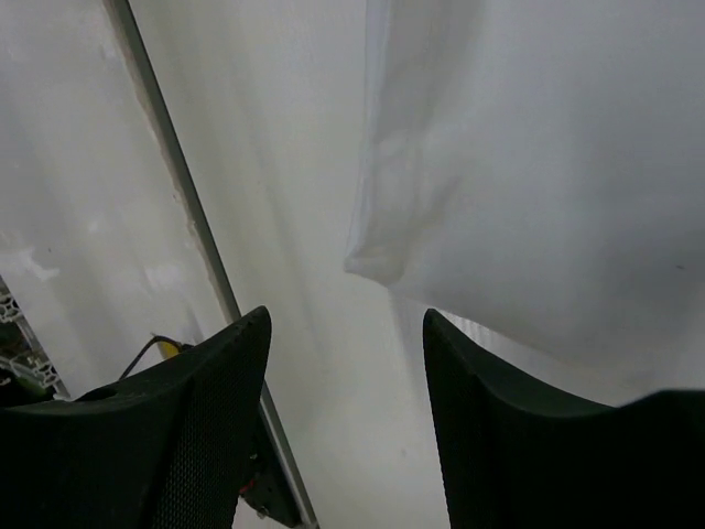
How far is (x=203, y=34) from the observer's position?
8.84 inches

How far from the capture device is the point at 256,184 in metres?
0.251

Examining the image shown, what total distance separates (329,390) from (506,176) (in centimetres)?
19.3

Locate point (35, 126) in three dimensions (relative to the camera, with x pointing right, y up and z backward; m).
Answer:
(-0.273, 0.113, -0.358)

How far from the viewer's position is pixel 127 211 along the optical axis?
0.334 m

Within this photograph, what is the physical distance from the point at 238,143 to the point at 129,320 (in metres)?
0.270

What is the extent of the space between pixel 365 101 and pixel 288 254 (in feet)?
0.352

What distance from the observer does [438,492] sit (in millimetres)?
281

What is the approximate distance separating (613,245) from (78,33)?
0.327m

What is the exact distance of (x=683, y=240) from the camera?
0.147 m

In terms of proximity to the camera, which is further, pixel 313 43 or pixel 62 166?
pixel 62 166

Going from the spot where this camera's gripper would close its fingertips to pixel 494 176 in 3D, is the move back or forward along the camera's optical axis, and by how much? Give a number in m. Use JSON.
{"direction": "forward", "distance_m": 0.025}

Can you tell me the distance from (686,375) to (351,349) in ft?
0.549

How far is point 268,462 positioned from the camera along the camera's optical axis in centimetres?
38.3

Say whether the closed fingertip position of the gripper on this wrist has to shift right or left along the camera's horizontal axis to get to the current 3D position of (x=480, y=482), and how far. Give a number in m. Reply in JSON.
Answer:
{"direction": "right", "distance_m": 0.027}

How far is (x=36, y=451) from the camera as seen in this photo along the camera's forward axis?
0.157 ft

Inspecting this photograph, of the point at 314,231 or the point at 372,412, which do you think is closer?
the point at 314,231

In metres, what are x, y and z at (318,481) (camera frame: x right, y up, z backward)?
(-0.037, -0.185, -0.362)

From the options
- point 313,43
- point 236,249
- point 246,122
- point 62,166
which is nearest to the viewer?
point 313,43

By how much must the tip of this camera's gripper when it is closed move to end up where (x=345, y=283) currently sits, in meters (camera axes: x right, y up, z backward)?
(-0.004, 0.006, -0.097)

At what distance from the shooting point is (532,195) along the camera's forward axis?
169 mm

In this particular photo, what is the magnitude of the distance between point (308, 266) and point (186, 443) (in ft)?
0.587

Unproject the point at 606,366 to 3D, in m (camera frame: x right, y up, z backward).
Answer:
(0.103, -0.044, -0.182)

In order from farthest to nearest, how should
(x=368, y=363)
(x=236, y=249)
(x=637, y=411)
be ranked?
(x=236, y=249) > (x=368, y=363) > (x=637, y=411)

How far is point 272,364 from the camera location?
12.74 inches

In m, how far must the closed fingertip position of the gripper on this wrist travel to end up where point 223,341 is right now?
0.049
